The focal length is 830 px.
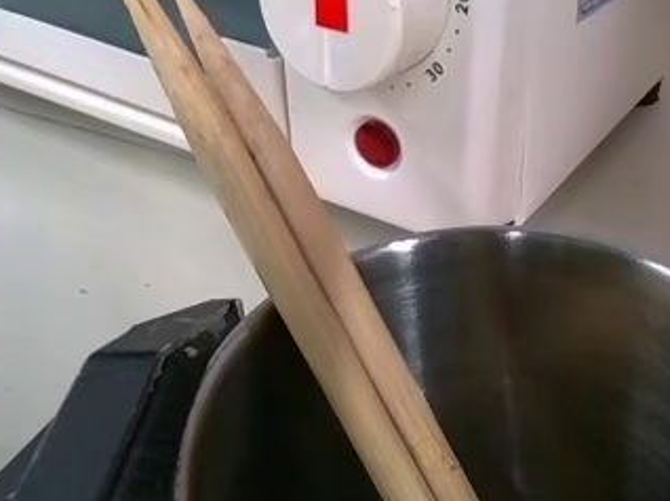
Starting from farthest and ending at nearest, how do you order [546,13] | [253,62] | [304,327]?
[253,62], [546,13], [304,327]

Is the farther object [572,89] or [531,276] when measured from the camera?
[572,89]

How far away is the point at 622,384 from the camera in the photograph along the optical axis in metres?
0.087

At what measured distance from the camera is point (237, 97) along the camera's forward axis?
0.272 feet

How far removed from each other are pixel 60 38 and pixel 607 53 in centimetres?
17.4

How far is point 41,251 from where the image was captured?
0.903ft

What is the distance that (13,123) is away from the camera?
35.3 centimetres

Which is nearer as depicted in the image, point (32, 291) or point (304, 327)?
point (304, 327)

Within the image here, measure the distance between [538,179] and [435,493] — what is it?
0.145 m

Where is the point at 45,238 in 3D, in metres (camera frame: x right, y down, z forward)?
(-0.093, -0.004, 0.281)

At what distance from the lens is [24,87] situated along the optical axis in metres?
0.304

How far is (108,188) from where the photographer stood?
1.001 ft

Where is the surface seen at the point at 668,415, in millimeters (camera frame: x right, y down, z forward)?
(35, 17, 83)

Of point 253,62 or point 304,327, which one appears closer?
point 304,327

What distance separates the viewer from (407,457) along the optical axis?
0.264ft

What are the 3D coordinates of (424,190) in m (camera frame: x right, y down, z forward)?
(0.024, -0.016, 0.216)

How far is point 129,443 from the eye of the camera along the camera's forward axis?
6.6cm

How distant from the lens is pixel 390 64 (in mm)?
183

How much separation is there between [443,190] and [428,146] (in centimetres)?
1.2

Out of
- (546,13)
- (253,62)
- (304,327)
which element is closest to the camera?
(304,327)

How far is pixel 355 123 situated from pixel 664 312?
0.146 metres

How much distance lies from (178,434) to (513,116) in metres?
0.142
